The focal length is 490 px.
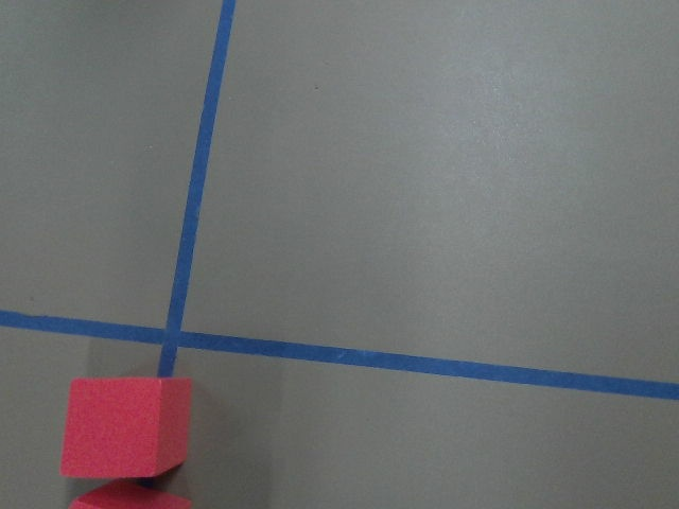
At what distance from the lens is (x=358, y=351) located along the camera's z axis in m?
0.31

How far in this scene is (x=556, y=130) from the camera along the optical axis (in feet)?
1.12

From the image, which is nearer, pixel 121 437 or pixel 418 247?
pixel 121 437

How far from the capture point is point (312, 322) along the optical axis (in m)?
0.32

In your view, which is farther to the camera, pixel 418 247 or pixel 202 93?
pixel 202 93

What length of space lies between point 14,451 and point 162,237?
0.16 m

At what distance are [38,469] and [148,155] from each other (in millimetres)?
213

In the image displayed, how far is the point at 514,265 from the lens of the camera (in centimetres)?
32.2

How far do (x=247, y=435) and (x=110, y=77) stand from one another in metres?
0.27

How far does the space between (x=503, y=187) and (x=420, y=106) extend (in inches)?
3.20

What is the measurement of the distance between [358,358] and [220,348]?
89 millimetres

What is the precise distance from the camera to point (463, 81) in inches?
13.81

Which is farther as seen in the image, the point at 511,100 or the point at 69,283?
the point at 511,100

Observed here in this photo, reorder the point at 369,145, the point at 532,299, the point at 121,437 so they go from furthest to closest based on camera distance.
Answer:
the point at 369,145, the point at 532,299, the point at 121,437

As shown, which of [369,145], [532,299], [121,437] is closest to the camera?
[121,437]

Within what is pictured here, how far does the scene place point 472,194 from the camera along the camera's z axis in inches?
13.10

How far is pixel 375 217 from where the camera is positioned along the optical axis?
1.084ft

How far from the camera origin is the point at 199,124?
13.67 inches

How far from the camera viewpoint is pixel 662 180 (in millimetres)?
332

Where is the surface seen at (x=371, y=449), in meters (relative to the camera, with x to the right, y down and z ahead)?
(0.020, 0.120, 0.299)

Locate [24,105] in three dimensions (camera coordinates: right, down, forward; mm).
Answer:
(-228, -107, 353)

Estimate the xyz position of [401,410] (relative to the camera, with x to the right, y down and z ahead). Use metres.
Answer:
(0.038, 0.098, 0.304)

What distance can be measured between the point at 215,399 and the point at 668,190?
33.0cm
